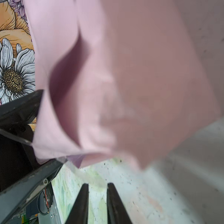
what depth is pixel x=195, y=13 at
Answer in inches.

3.4 inches

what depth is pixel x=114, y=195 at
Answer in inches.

3.0 inches

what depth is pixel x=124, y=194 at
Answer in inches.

5.1 inches

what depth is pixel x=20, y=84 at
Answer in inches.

23.1 inches

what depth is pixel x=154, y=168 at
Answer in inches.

4.1 inches

